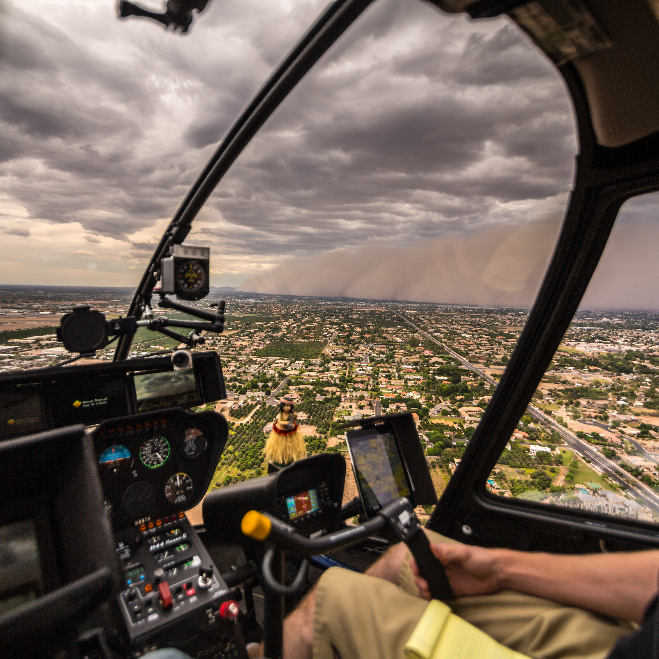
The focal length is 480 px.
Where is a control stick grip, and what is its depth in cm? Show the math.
Position in the image: (429, 566)
Opposite edges: (413, 533), (446, 599)
Span in pixels = √((446 - 413)² + (599 - 533)²) = 74 px
Real span ≈ 9.3 cm
Distance = focal length · real span / span in pixels = 480 · 9.3 / 74 = 60.3 cm
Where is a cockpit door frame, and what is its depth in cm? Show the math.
Position in the image: (552, 323)
Opposite edges: (500, 544), (627, 145)
Span in pixels = √((627 - 500)² + (544 - 145)²) = 419 px
Real span ≈ 68.4 cm
Distance = focal length · real span / span in pixels = 480 · 68.4 / 419 = 78.4 cm
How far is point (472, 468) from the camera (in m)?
0.93
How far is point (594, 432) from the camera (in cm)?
79.7
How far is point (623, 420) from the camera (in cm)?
76.8
